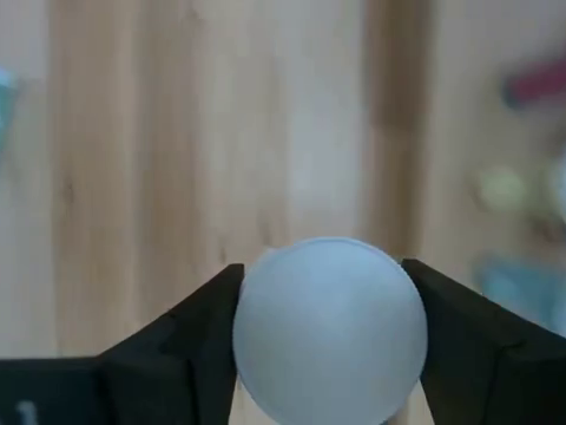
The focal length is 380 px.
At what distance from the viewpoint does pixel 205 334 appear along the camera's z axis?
0.227 feet

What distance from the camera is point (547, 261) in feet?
0.645

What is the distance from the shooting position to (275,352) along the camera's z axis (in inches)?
3.16

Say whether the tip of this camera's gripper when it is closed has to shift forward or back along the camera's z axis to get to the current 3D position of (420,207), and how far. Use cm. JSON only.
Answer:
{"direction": "forward", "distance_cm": 8.4}

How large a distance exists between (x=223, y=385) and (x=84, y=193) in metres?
0.161

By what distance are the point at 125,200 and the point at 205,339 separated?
16.2 cm

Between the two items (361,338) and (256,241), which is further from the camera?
(256,241)

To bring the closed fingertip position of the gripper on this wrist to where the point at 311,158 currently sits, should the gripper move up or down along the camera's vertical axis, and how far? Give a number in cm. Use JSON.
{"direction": "up", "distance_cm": 5.0}

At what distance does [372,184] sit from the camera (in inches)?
8.98

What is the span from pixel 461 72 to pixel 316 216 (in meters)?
0.105

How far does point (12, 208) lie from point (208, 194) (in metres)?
0.104

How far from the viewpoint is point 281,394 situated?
0.080m

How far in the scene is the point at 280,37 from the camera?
0.214 metres

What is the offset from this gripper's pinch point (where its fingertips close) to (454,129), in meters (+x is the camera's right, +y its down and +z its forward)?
(0.074, -0.060, 0.077)

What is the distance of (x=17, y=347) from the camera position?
0.207 metres

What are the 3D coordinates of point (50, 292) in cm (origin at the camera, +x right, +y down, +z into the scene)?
(-12.8, 4.4, 20.8)

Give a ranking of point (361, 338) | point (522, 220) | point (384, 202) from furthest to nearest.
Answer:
point (384, 202)
point (522, 220)
point (361, 338)

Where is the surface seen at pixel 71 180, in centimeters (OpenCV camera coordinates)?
(-11.4, -1.8, 20.4)

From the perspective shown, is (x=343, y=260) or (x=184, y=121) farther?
(x=184, y=121)

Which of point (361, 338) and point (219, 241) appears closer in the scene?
point (361, 338)

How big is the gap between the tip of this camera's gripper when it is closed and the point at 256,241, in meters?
0.115

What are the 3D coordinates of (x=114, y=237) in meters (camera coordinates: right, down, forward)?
(-0.093, 0.014, 0.210)

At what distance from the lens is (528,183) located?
191mm

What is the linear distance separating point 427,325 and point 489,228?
0.131 m

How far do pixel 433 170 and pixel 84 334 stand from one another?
20.7cm

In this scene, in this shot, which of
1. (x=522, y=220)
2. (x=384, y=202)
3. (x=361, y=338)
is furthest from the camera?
(x=384, y=202)

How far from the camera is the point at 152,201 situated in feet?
0.694
